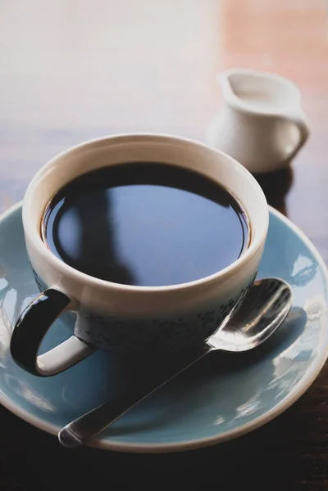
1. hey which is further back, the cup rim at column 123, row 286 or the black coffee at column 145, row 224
The black coffee
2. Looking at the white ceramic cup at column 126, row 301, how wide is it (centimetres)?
8.7 centimetres
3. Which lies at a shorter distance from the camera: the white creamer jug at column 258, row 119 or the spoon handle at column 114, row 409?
The spoon handle
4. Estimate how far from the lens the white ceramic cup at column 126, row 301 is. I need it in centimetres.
32.6 centimetres
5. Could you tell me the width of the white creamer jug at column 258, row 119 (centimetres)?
5.7 centimetres
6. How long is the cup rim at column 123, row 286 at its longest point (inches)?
3.6 inches
